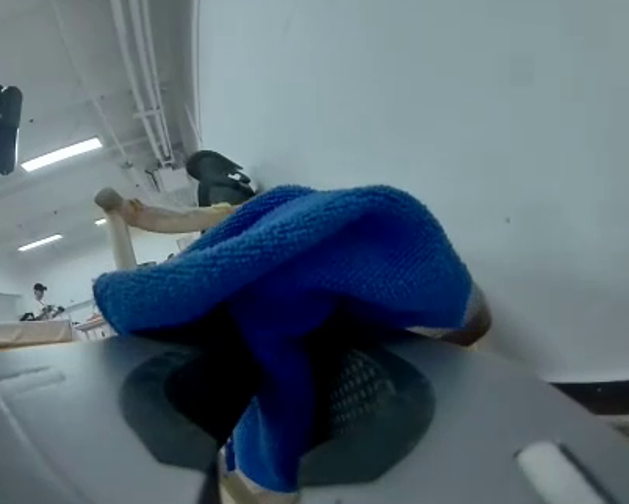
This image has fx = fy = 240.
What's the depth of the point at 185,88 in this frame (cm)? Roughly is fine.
219 centimetres
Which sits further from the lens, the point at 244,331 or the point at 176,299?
the point at 244,331
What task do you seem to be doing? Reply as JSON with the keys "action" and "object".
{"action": "handling", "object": "blue towel"}
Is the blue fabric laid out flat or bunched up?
Bunched up
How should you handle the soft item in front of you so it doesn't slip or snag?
Pinch a thick fold of the fabric firmly and lift it slowly, keeping loose parts clear of other objects.
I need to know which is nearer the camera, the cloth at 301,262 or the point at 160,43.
the cloth at 301,262
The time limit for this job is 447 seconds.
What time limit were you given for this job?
447 seconds
